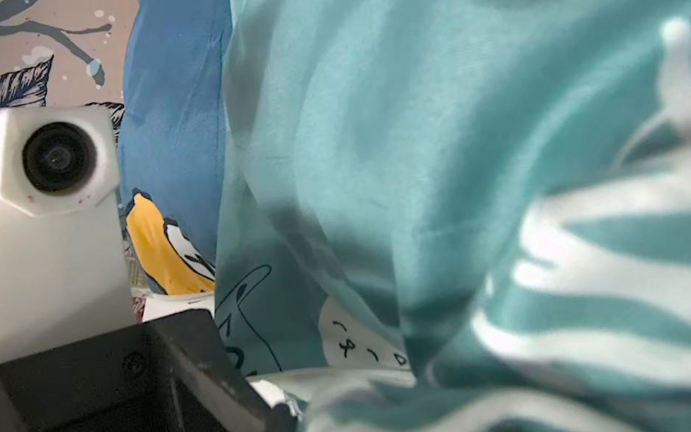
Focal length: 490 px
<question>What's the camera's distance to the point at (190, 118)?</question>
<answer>Maybe 12.5 inches.</answer>
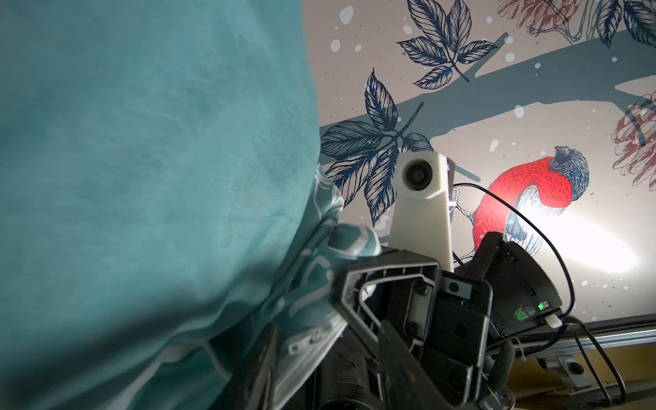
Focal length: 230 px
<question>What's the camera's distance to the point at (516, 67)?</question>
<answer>Maybe 18.8 inches.</answer>
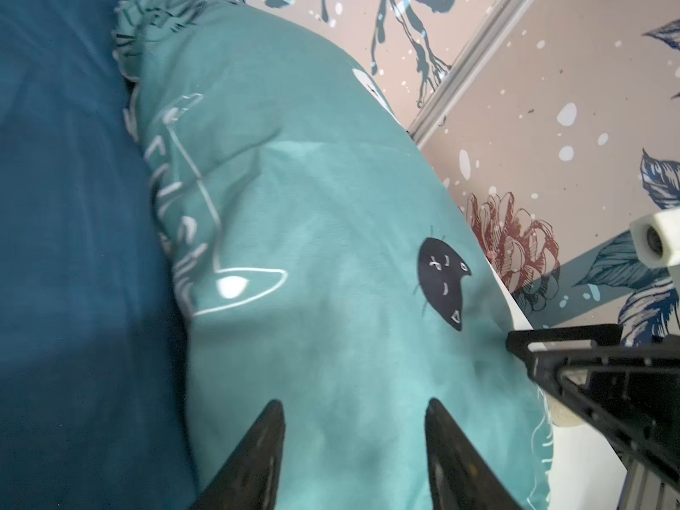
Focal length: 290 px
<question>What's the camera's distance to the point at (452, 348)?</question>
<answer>Maybe 8.1 inches.</answer>
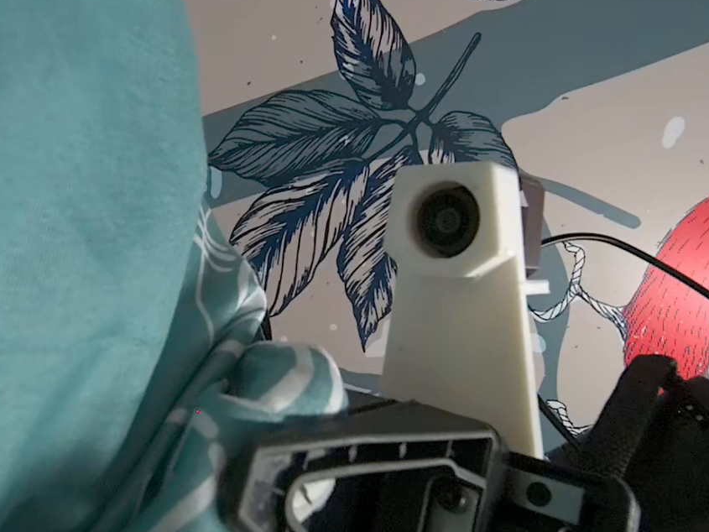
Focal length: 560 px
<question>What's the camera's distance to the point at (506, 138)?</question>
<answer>Maybe 22.4 inches.</answer>
